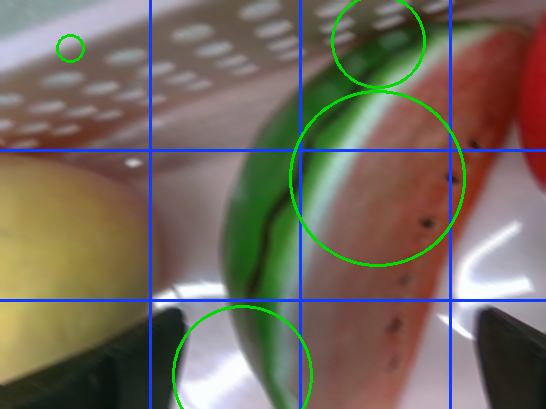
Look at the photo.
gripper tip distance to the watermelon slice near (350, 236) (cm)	3
